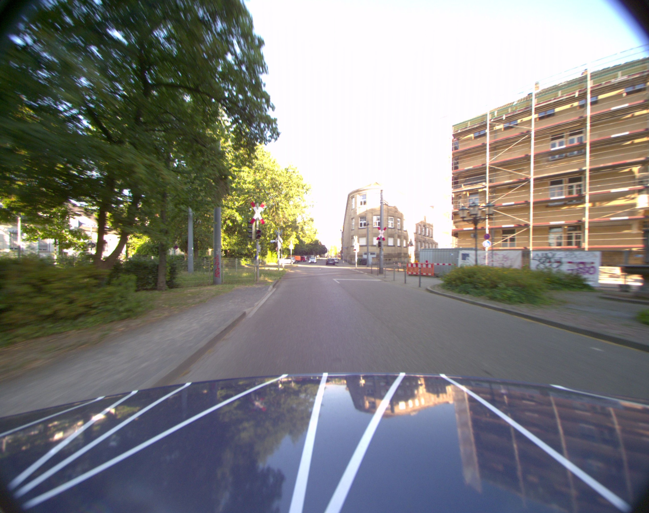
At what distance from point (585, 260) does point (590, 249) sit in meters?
9.89

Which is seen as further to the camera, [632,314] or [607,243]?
[607,243]

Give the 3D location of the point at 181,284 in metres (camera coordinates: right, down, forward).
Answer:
(-7.78, 1.40, 12.33)

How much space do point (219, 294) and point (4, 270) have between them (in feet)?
17.0

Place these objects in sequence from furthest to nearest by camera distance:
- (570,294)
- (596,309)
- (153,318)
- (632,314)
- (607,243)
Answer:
(607,243)
(570,294)
(596,309)
(632,314)
(153,318)

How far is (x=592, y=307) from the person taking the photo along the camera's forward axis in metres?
6.63

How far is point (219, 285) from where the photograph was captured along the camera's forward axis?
1109cm

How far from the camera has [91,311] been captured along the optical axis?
4.31 meters

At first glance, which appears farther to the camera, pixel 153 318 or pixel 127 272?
pixel 127 272

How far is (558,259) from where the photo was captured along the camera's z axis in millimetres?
12281

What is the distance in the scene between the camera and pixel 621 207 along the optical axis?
1726 centimetres

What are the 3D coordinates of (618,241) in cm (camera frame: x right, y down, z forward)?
(2232, -137, 1739)

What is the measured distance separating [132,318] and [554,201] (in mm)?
27398

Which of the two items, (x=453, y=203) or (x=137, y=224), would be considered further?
(x=453, y=203)

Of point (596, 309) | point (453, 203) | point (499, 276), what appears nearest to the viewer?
point (596, 309)

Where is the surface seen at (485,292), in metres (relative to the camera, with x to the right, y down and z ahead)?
(5.75, 1.21, 8.19)

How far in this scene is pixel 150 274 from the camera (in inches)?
361

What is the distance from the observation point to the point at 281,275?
699 inches

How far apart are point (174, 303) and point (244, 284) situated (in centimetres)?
512

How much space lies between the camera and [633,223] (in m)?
16.6

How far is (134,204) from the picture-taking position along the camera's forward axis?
5.49m

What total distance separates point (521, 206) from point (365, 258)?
2549cm

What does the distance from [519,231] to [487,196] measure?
171 inches
